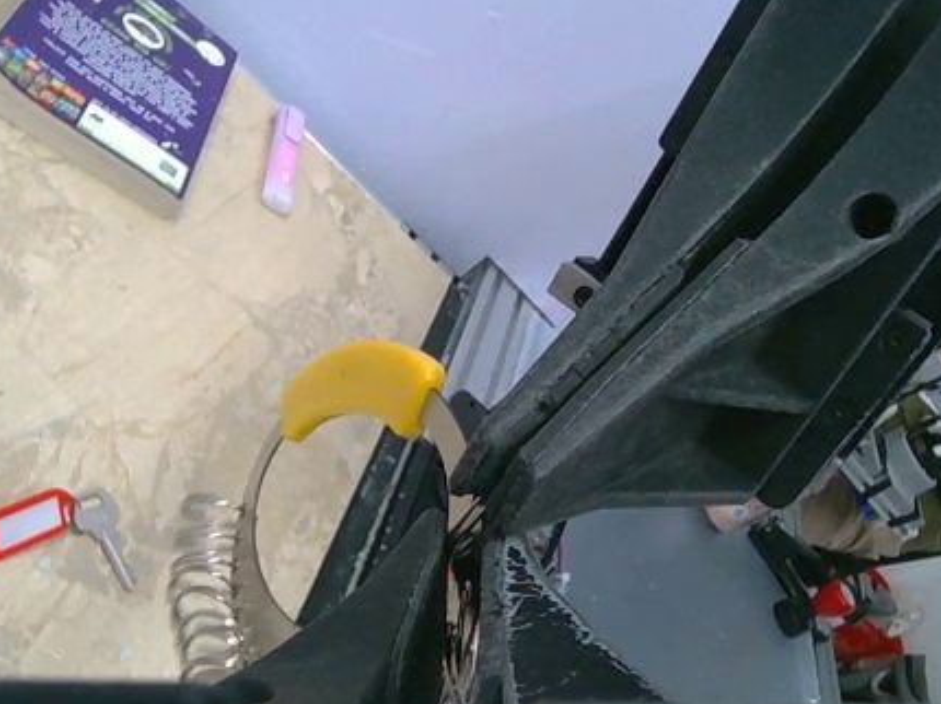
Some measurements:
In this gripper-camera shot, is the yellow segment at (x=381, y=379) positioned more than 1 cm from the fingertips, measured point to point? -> yes
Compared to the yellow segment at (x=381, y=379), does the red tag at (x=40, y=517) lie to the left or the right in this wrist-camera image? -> left
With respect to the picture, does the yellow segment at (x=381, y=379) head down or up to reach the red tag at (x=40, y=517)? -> down
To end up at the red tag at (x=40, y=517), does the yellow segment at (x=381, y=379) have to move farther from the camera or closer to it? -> farther
